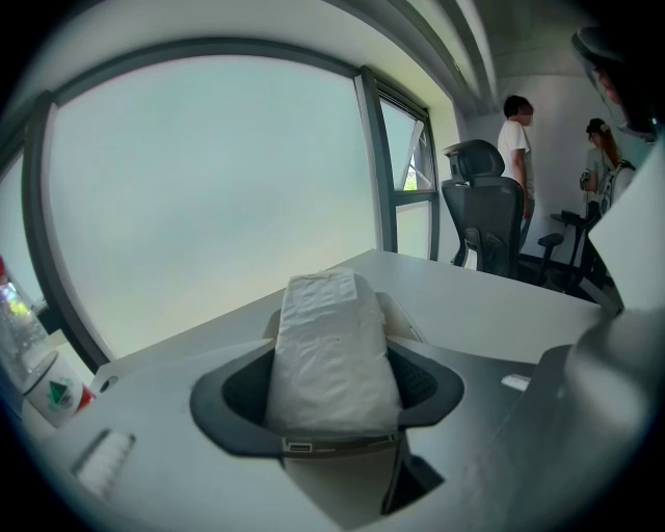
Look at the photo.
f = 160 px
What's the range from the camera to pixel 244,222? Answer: 553mm
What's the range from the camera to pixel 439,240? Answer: 1534mm
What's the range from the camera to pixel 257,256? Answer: 610mm
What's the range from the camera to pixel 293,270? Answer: 729mm
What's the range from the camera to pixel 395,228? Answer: 975mm
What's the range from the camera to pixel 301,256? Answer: 740mm
